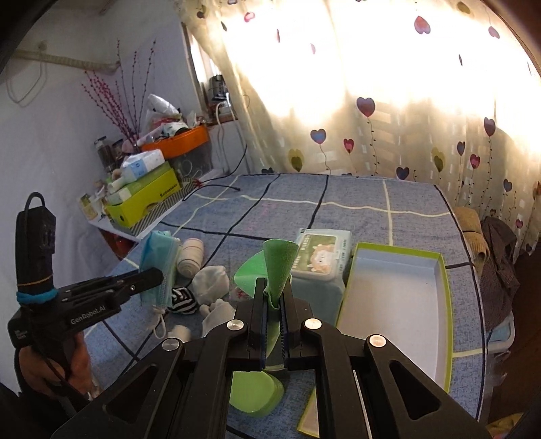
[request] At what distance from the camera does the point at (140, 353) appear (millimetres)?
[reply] Roughly 244 mm.
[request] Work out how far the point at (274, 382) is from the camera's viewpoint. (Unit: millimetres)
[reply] Roughly 157 mm.
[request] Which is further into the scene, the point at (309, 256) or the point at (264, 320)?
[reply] The point at (309, 256).
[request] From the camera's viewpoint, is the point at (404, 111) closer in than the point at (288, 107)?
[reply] Yes.
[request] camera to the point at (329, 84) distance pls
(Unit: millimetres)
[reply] Roughly 498 mm.
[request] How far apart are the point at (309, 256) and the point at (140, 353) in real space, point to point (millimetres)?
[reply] Roughly 309 mm.
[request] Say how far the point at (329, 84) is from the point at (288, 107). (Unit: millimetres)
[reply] Roughly 151 mm.
